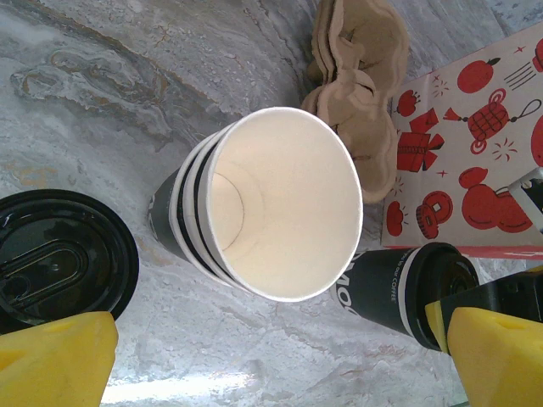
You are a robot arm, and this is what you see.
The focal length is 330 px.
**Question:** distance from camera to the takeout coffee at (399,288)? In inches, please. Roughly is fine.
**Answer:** 11

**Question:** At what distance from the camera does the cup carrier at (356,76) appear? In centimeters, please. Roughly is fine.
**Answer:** 31

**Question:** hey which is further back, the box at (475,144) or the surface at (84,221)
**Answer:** box at (475,144)

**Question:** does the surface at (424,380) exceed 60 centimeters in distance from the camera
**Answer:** No.

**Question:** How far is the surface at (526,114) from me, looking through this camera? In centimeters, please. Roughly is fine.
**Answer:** 29

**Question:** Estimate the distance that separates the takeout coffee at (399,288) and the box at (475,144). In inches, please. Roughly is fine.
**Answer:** 7

